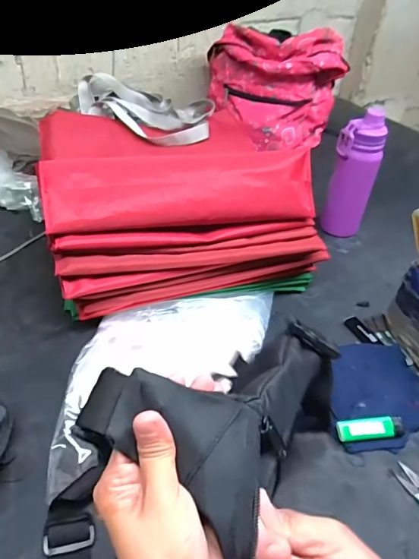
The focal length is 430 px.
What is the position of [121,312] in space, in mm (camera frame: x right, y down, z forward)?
(-127, 48, 628)

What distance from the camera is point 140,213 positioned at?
22.35 inches

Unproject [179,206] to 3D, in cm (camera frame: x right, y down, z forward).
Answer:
(-4.0, -9.8, 58.0)

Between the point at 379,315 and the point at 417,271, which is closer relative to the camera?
the point at 417,271

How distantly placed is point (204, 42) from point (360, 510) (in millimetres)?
1175

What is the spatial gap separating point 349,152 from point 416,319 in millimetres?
324

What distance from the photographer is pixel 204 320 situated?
64.3 cm

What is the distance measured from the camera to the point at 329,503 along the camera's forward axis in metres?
0.47

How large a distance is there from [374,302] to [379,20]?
1.11m

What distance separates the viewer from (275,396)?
31.3cm

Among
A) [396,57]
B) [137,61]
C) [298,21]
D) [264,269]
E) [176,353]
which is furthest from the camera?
[396,57]

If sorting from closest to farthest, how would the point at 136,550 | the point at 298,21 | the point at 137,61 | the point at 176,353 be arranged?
the point at 136,550, the point at 176,353, the point at 137,61, the point at 298,21

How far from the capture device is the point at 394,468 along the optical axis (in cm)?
50.3

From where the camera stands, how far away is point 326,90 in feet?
3.54

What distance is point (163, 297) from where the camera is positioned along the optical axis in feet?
2.08

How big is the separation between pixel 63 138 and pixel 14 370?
0.39m

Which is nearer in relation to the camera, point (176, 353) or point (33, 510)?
point (33, 510)

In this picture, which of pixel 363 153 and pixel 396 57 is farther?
pixel 396 57

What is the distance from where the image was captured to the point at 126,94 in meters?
0.87

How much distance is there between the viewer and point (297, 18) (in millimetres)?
1295

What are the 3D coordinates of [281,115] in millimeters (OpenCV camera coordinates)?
(176, -402, 1068)

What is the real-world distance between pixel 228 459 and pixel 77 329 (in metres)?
0.43

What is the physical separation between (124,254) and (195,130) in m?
0.36
